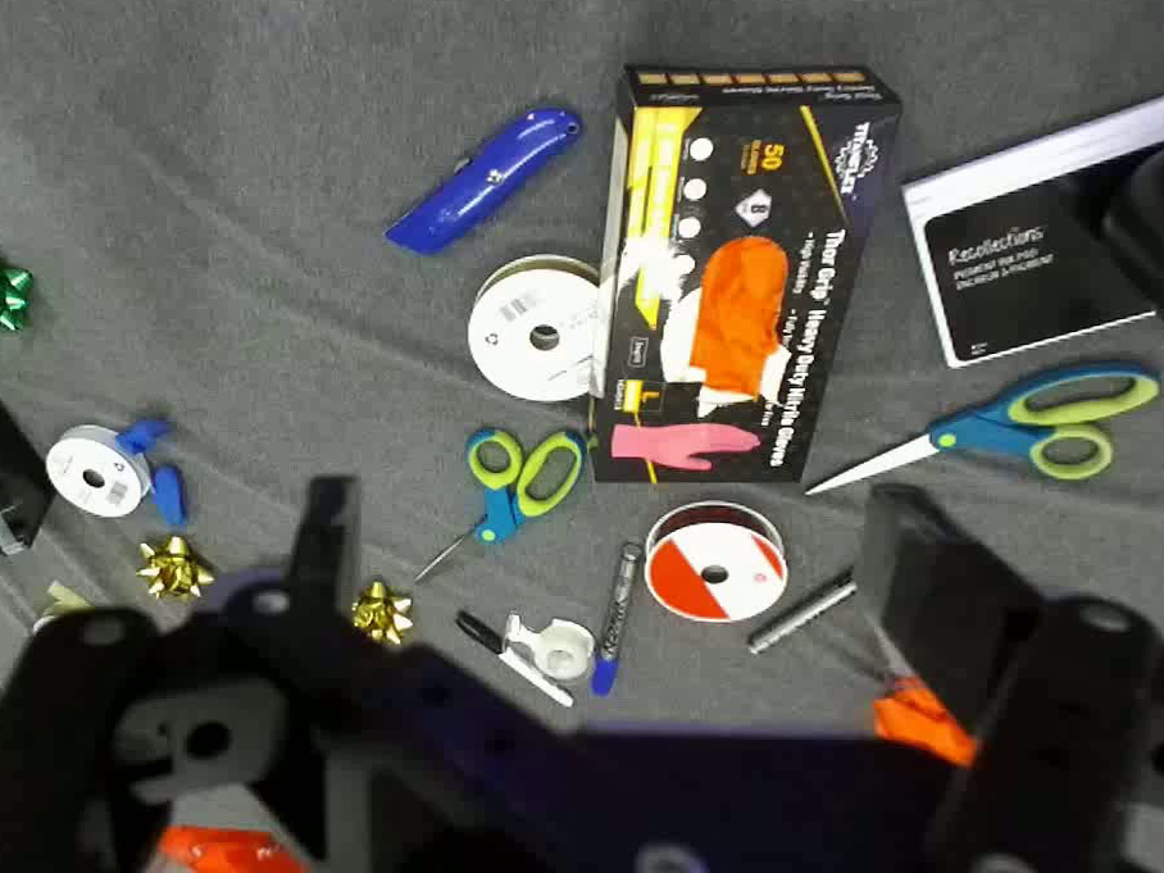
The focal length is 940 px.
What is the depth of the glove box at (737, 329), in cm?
56.3
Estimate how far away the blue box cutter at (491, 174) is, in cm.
59.6
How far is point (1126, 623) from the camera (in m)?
0.115
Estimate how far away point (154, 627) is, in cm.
11.1
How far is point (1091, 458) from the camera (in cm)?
61.3
